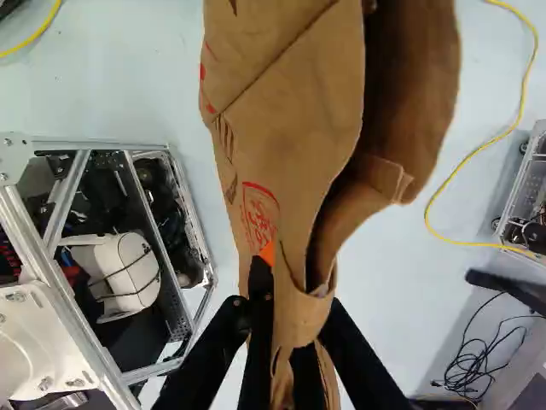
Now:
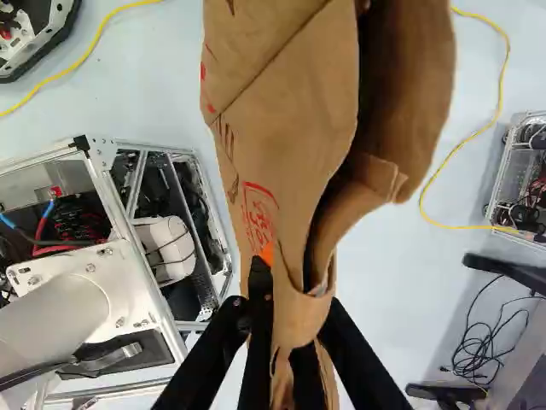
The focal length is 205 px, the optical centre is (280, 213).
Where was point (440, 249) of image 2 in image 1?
[443, 264]
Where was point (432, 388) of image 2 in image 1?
[422, 401]
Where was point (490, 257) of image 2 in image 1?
[494, 274]
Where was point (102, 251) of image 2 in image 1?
[10, 297]
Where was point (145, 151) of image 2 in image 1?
[86, 151]
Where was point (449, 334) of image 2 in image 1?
[443, 350]
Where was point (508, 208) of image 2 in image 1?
[522, 226]
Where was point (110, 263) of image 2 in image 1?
[22, 312]
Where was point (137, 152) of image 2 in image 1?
[73, 153]
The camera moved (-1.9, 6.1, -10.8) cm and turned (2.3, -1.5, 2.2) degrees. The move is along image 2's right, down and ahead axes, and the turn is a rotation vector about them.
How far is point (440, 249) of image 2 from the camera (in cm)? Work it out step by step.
In image 1: (443, 264)
Lens distortion: small
With the camera's turn undone = (443, 264) rotated by (-2.3, 1.5, -2.2) degrees = (456, 267)
Shift in y = 267 - 249 = 18 px
Pixels from centre = 267 - 213 = 54 px
Depth = (focal length * move down - pixels from centre * move ahead) / shift = (205 * 6.1 - 54 * (-10.8)) / 18 = (1250.5 - (-583.2)) / 18 = 1833.7 / 18 = 101.9 cm
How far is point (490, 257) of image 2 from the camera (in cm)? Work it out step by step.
In image 1: (494, 274)
Lens distortion: too large to triangulate
Estimated depth: about 101.6 cm
